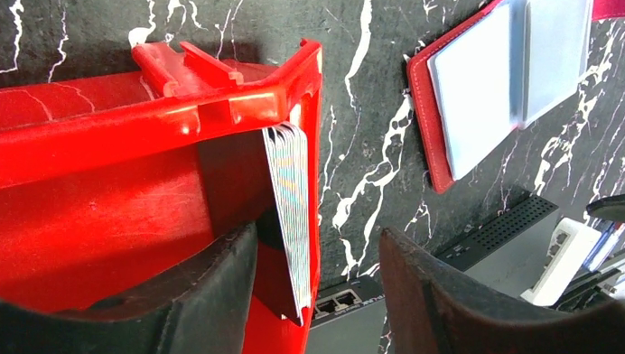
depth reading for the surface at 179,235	18.2cm
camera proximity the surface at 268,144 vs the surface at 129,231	the surface at 268,144
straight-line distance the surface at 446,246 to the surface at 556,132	13.8cm
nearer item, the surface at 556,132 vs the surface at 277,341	the surface at 277,341
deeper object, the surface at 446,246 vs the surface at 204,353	the surface at 446,246
